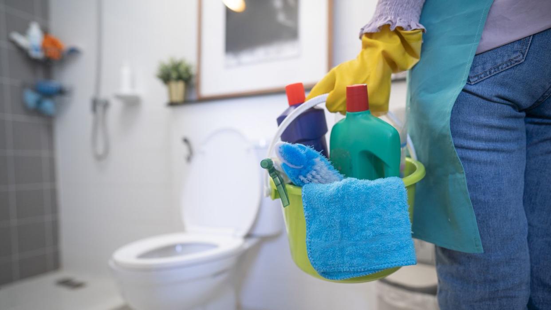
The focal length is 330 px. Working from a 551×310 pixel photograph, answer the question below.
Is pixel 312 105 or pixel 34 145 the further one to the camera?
pixel 34 145

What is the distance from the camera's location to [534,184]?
496mm

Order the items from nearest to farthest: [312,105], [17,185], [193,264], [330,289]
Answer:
[312,105]
[193,264]
[330,289]
[17,185]

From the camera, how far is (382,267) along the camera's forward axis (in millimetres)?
435

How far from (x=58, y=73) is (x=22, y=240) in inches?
34.8

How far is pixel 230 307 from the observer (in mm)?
1094

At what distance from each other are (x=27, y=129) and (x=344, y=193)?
1842mm

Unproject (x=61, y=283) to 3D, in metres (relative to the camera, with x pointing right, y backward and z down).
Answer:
(-1.05, -1.60, 0.63)

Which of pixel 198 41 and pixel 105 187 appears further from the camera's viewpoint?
pixel 105 187

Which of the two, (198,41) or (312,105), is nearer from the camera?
(312,105)

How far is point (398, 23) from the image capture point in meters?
0.50

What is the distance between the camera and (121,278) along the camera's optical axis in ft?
2.73

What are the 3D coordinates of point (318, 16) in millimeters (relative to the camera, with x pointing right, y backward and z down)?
(145, -1107, -470)

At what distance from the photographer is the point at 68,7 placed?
1720mm

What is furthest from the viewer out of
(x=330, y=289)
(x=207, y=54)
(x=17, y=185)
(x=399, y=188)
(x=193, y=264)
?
(x=17, y=185)

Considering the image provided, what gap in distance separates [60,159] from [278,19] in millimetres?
1434

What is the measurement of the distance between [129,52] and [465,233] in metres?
1.56

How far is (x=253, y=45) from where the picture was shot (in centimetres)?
123

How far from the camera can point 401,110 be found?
89cm

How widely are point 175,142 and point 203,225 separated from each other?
0.40 m

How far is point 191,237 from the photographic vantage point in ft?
3.50

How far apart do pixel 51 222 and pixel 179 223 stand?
0.91 m

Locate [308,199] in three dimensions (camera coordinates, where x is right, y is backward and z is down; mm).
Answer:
(45, -456, 62)
